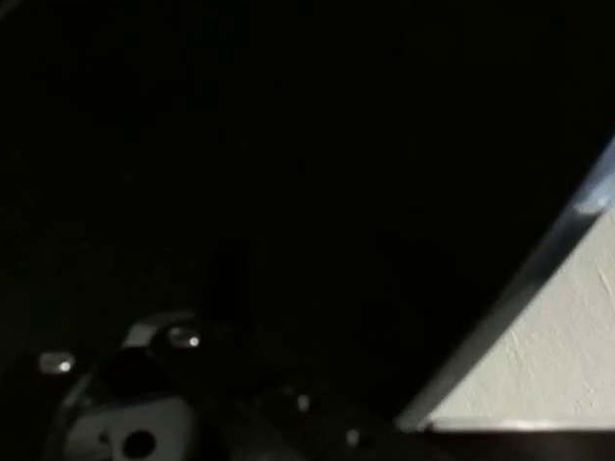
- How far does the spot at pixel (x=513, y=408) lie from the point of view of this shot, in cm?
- approximately 52.0cm
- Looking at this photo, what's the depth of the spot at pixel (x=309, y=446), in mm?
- approximately 85mm
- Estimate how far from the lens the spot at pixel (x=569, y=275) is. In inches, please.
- approximately 20.6in
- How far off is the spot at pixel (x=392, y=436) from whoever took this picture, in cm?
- approximately 8.8cm
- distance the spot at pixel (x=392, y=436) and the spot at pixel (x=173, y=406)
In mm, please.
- approximately 40mm
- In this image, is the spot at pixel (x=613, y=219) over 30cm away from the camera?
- yes
